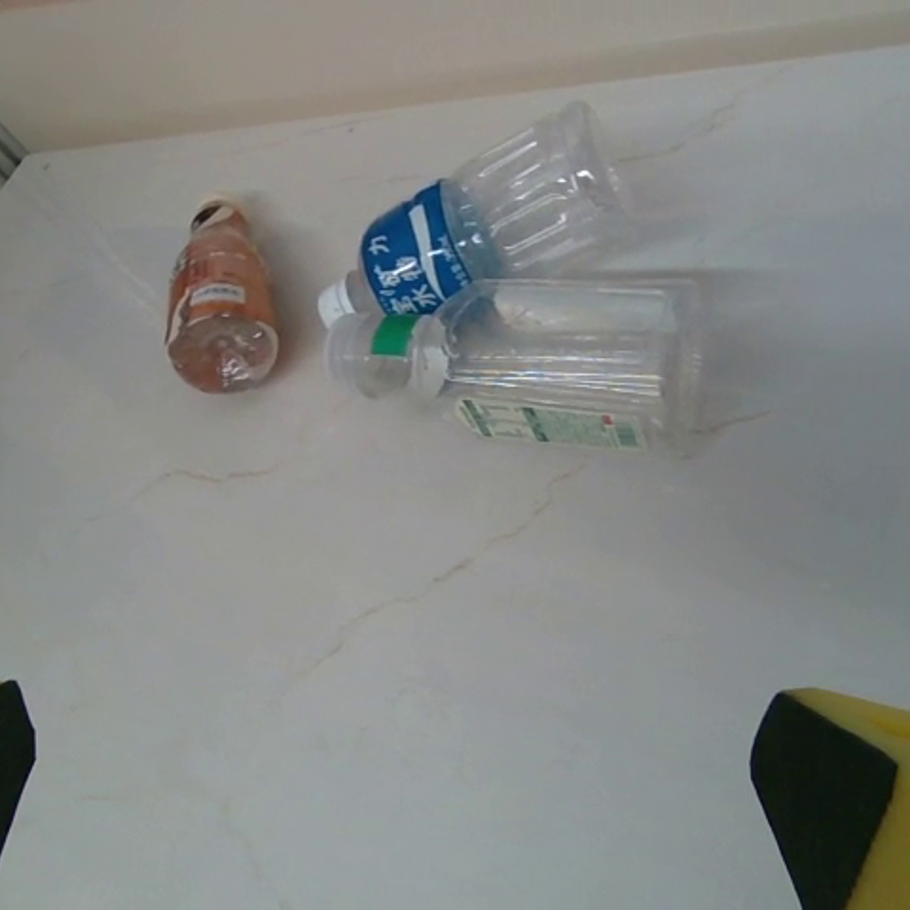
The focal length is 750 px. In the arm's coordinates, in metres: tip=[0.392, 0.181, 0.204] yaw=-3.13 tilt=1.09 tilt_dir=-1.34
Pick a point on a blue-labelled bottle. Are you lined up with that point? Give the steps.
Blue-labelled bottle: at (526, 209)
Where the gripper would land if lowered vertically: (617, 856)
Offset right in the picture ≈ 0.009 m, ignoring height (the point only appears left of the landing spot because of the viewpoint)
Offset up in the picture ≈ 0.245 m
Picture right, in the arm's axes = (cos(yaw), sin(yaw)) = (cos(-3.13), sin(-3.13)) = (-1.000, -0.012)
Picture up, in the arm's axes = (-sin(yaw), cos(yaw)) = (0.012, -1.000)
Move = offset right × picture right + offset up × picture up = 0.009 × (-1.000, -0.012) + 0.245 × (0.012, -1.000) = (-0.006, -0.245) m
Target = tip + move = (0.392, 0.181) + (-0.006, -0.245) = (0.386, -0.064) m
Length of the move = √((-0.006)² + (-0.245)²) = 0.245 m
Lined up (within 0.02 m)? 0.245 ≥ 0.02, so no
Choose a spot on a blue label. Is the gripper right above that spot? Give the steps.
Blue label: at (416, 270)
Where the gripper would land if lowered vertically: (617, 856)
Offset right in the picture ≈ -0.045 m
Offset up in the picture ≈ 0.237 m
Picture right, in the arm's axes = (cos(yaw), sin(yaw)) = (cos(-3.13), sin(-3.13)) = (-1.000, -0.012)
Picture up, in the arm's axes = (-sin(yaw), cos(yaw)) = (0.012, -1.000)
Move = offset right × picture right + offset up × picture up = -0.045 × (-1.000, -0.012) + 0.237 × (0.012, -1.000) = (0.048, -0.236) m
Target = tip + move = (0.392, 0.181) + (0.048, -0.236) = (0.440, -0.055) m
Length of the move = √(0.048² + (-0.236)²) = 0.241 m
Lined up (within 0.02 m)? 0.241 ≥ 0.02, so no
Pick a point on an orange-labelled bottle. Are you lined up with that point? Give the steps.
Orange-labelled bottle: at (222, 340)
Where the gripper would land if lowered vertically: (617, 856)
Offset right in the picture ≈ -0.152 m
Offset up in the picture ≈ 0.234 m
Picture right, in the arm's axes = (cos(yaw), sin(yaw)) = (cos(-3.13), sin(-3.13)) = (-1.000, -0.012)
Picture up, in the arm's axes = (-sin(yaw), cos(yaw)) = (0.012, -1.000)
Move = offset right × picture right + offset up × picture up = -0.152 × (-1.000, -0.012) + 0.234 × (0.012, -1.000) = (0.155, -0.232) m
Target = tip + move = (0.392, 0.181) + (0.155, -0.232) = (0.547, -0.051) m
Length of the move = √(0.155² + (-0.232)²) = 0.279 m
Lined up (within 0.02 m)? 0.279 ≥ 0.02, so no
